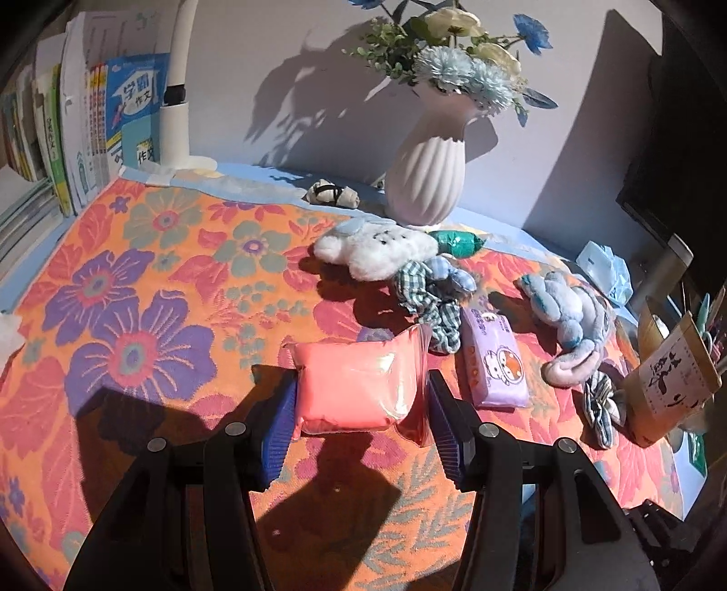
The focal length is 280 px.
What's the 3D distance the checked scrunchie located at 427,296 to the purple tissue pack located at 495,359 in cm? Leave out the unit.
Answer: 6.4
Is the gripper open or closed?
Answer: The gripper's jaws are apart, closed only as far as the packet between them allows.
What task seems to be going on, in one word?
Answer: Tidying
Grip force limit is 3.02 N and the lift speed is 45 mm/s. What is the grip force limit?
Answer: 3.02 N
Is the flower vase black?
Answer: No, the flower vase is white.
